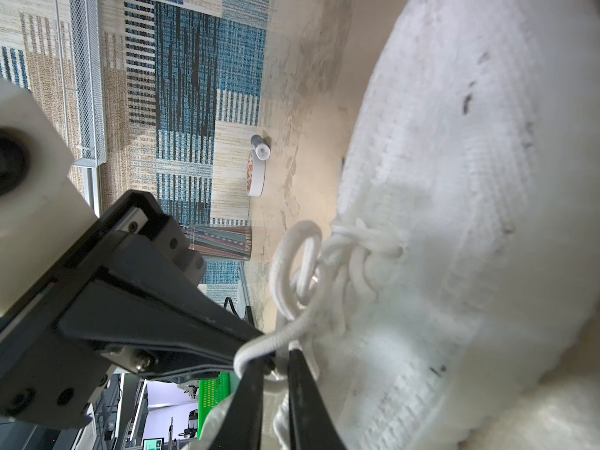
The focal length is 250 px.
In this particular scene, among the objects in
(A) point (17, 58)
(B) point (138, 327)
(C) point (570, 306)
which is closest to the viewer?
(C) point (570, 306)

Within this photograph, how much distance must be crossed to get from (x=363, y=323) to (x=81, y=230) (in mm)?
141

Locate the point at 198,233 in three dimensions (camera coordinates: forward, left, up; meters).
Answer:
(0.574, 0.240, -0.018)

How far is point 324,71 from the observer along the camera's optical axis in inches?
9.81

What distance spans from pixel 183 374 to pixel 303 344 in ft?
0.223

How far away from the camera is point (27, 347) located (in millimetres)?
82

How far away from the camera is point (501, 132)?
72mm

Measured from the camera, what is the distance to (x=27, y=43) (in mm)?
464

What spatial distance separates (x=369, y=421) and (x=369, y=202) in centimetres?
8.5

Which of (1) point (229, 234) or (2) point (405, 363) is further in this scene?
(1) point (229, 234)

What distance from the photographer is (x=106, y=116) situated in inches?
22.18

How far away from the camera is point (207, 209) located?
2.339 ft

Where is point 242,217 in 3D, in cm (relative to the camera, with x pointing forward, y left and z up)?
(75.4, 17.7, 2.1)

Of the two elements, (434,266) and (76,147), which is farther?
(76,147)

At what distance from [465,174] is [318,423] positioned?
0.075m

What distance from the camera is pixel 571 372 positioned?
8.1cm

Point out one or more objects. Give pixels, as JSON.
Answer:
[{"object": "thick lace strand", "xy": [271, 338]}]

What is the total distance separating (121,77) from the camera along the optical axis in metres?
0.548
